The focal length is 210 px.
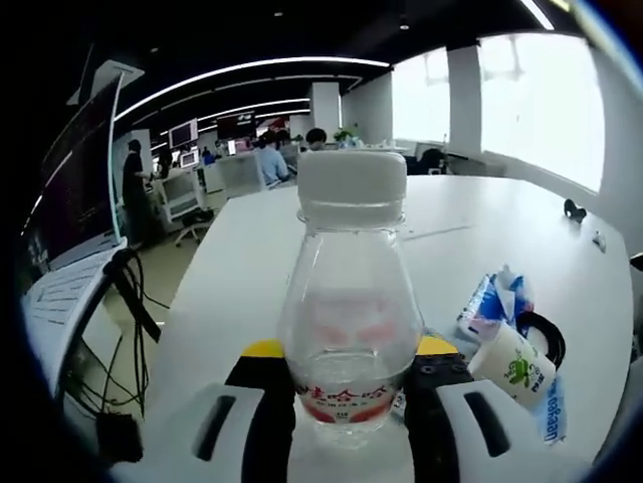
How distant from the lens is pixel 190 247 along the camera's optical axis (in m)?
2.14

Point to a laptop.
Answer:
(70, 231)

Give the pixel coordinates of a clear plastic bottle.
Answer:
[350, 302]

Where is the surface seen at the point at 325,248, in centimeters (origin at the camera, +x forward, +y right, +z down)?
(6.8, -0.5, 0.0)

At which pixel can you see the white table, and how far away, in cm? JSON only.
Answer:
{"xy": [482, 216], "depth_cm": 55.0}

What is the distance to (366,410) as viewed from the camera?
7.7cm

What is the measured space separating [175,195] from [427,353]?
270.8cm

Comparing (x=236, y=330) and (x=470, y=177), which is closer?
(x=236, y=330)

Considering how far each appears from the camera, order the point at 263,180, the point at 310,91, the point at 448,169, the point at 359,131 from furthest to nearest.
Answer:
the point at 359,131 → the point at 310,91 → the point at 448,169 → the point at 263,180

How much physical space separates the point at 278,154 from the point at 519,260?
2.07m

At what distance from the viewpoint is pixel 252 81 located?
10.704 ft

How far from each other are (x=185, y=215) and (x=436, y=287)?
2631mm

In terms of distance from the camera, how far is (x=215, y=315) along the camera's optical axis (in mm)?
266

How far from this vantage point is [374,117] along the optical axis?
4332mm

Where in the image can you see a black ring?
(548, 337)

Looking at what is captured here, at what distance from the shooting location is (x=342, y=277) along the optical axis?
69 mm

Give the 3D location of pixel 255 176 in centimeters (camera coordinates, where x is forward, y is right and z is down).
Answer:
(170.6, -76.9, -63.6)

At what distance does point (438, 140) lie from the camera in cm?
286.2

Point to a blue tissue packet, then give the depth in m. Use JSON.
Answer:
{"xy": [492, 300], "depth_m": 0.228}

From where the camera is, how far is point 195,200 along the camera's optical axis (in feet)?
6.62

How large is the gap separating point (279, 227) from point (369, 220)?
491mm

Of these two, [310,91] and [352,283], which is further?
[310,91]
